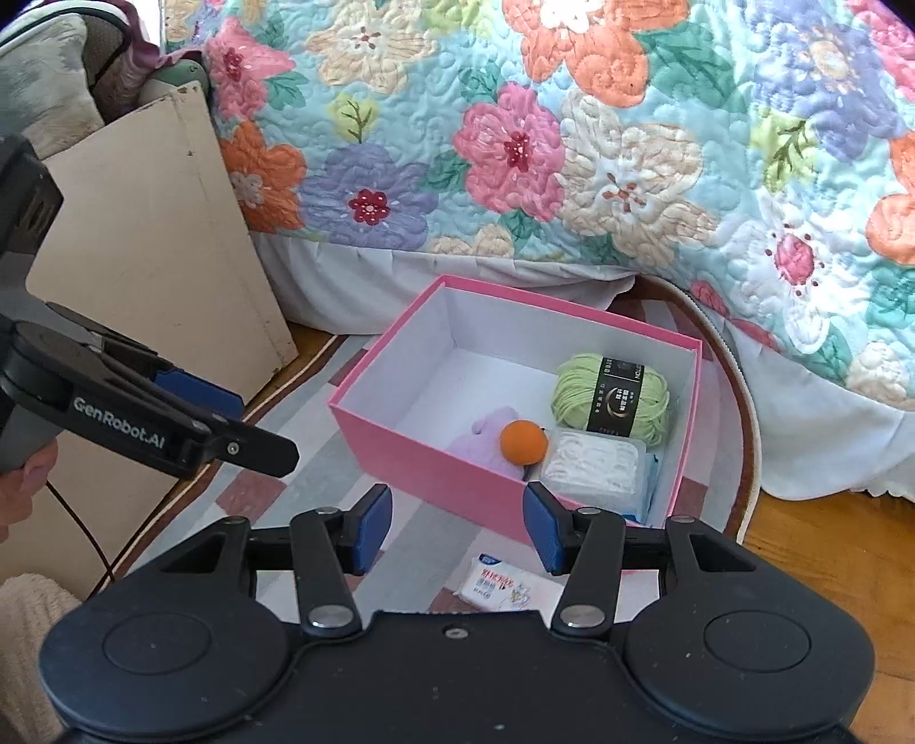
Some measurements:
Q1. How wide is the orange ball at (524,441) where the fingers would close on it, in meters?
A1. 0.044 meters

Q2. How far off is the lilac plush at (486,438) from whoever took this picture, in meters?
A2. 0.400 meters

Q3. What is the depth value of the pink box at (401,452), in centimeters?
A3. 34.3 centimeters

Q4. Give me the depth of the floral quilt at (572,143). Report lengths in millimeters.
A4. 311 millimeters

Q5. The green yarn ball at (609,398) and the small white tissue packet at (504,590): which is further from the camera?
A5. The green yarn ball

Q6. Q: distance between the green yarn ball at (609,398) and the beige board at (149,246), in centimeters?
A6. 47.3 centimeters

